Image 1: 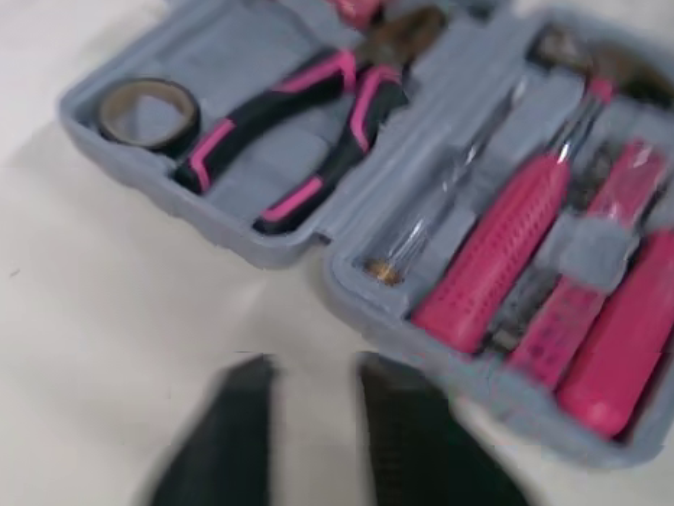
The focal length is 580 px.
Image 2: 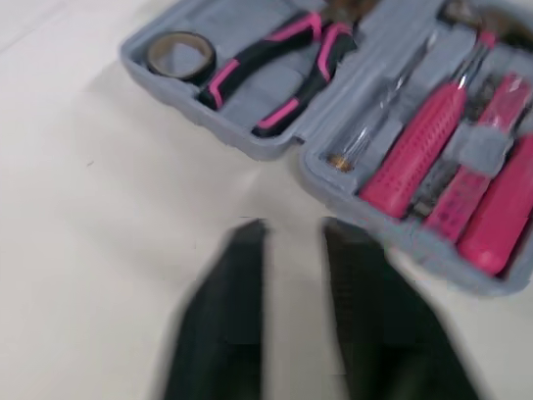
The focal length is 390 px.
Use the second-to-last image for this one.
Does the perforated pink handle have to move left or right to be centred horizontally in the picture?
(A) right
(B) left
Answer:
B
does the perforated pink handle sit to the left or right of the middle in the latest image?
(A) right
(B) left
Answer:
A
